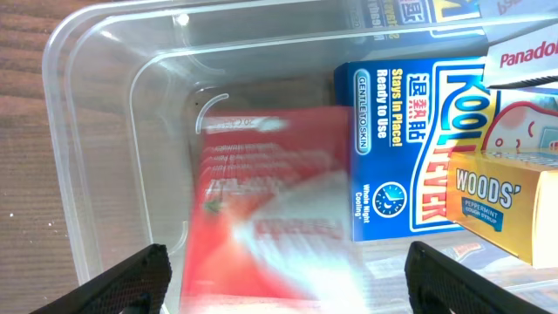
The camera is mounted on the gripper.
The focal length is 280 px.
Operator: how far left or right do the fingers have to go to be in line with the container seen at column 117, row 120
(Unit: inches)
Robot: Close to 4.0in to the left.
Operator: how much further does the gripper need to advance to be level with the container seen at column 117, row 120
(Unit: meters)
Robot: The container seen at column 117, row 120: 0.097m.
